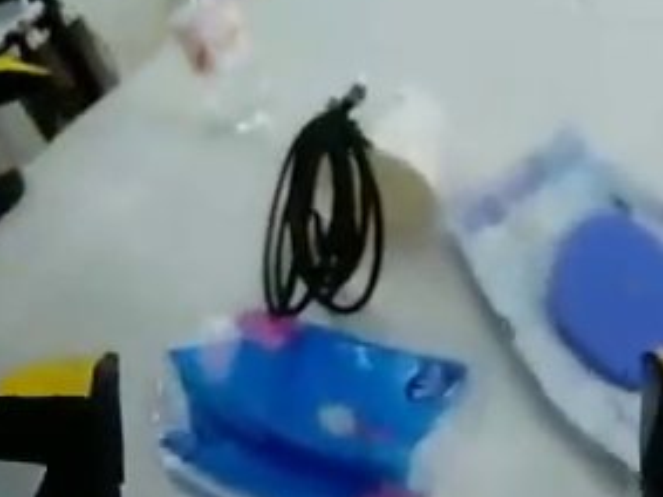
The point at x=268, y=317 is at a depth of 26.3cm.
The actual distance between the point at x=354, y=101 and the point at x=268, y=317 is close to 12.1cm.
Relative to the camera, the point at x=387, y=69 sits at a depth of 41.0cm.
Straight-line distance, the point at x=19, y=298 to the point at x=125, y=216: 12.1cm.
